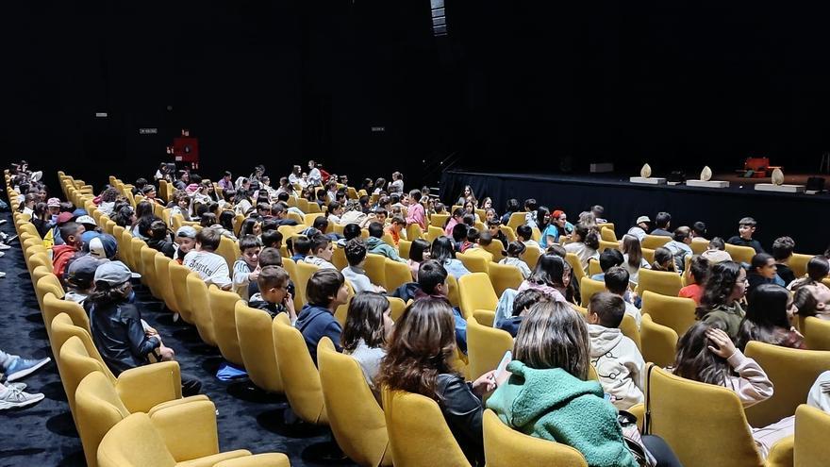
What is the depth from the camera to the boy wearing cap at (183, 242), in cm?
670.7
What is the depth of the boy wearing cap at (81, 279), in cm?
437.1
